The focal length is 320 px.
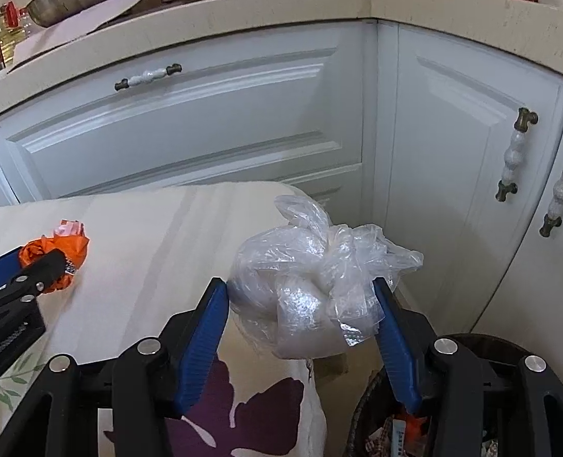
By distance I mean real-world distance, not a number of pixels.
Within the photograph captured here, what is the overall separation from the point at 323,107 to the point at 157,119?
0.310m

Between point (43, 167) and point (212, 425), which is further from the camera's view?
point (43, 167)

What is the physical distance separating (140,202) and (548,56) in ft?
1.389

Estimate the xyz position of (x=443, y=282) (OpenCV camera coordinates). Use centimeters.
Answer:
(29.6, 10.3, 52.9)

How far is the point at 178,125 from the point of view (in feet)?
1.728

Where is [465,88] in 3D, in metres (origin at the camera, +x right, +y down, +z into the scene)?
(0.241, -0.182, 0.339)

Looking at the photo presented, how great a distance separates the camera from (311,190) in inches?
27.37

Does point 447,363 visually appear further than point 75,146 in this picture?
No

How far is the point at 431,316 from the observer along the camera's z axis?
0.604 m

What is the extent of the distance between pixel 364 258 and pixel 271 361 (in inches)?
3.52

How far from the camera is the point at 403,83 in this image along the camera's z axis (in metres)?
0.478

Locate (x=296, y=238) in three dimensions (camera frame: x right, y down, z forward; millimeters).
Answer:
(5, 4, 114)

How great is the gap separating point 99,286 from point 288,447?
18.3 cm

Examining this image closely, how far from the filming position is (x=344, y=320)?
97 millimetres

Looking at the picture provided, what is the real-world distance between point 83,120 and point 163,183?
0.202 m

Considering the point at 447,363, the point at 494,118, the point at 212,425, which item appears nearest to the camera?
the point at 447,363

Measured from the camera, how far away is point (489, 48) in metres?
0.267

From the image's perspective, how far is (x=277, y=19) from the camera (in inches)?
17.01

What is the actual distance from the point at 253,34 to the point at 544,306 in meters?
0.586

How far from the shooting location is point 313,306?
101 millimetres

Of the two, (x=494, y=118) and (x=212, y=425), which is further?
(x=494, y=118)

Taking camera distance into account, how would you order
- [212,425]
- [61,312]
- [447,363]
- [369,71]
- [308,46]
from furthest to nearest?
[369,71] → [308,46] → [61,312] → [212,425] → [447,363]

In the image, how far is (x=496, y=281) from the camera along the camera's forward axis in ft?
1.239
